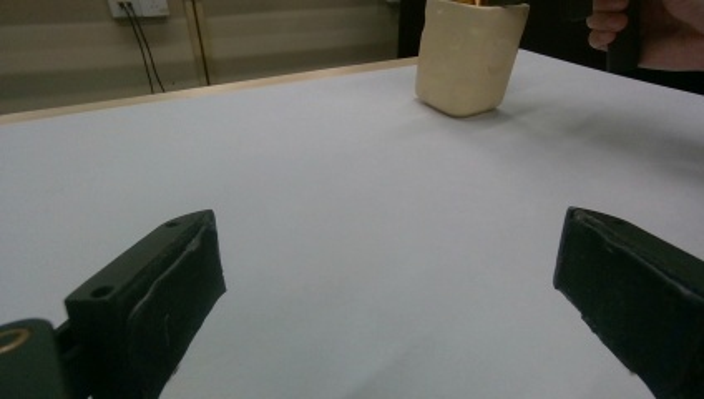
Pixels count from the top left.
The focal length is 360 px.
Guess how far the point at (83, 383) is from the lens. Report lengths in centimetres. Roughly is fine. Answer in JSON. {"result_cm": 6}
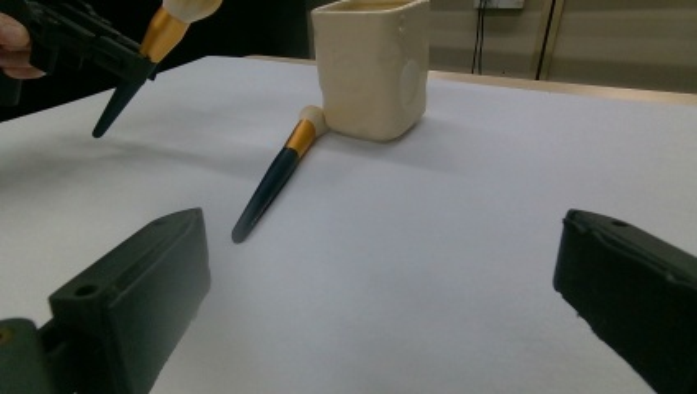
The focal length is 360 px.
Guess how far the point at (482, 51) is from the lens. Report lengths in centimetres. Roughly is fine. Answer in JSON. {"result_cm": 143}
